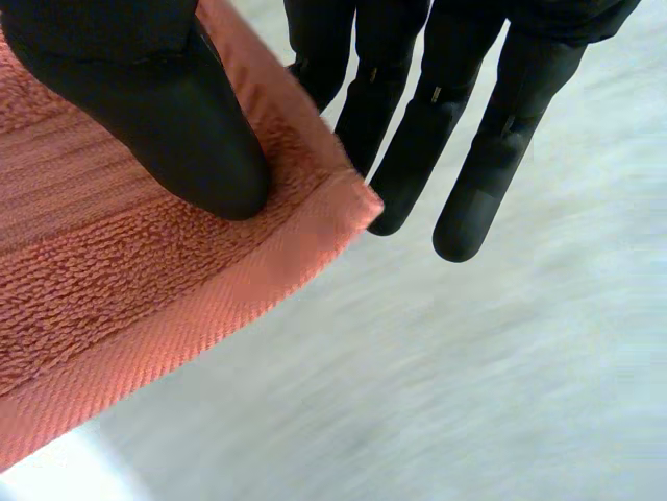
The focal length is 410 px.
Query: In the actual world, the spot at (464, 372) is how far from the spot at (357, 297)?
A. 36.6 cm B. 19.0 cm
Result: B
Query: I need to know which is nearer the camera, the spot at (631, 335) or the spot at (110, 435).
A. the spot at (631, 335) B. the spot at (110, 435)
Result: B
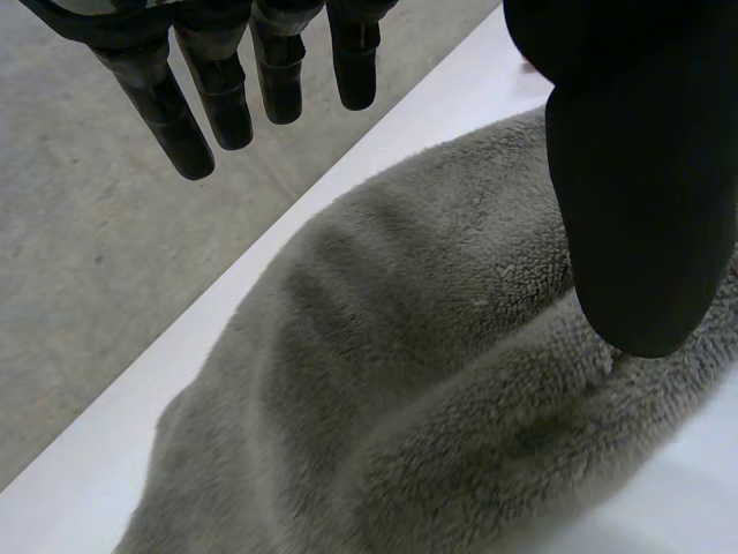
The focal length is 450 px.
Query: In the actual world, the spot at (49, 197) is how far from the spot at (165, 207)?
A. 10.3 cm B. 23.8 cm C. 6.8 cm D. 15.7 cm
Result: A
Query: I need to know which is nearer the camera, the spot at (49, 197) or the spot at (503, 29).
A. the spot at (503, 29) B. the spot at (49, 197)
Result: B
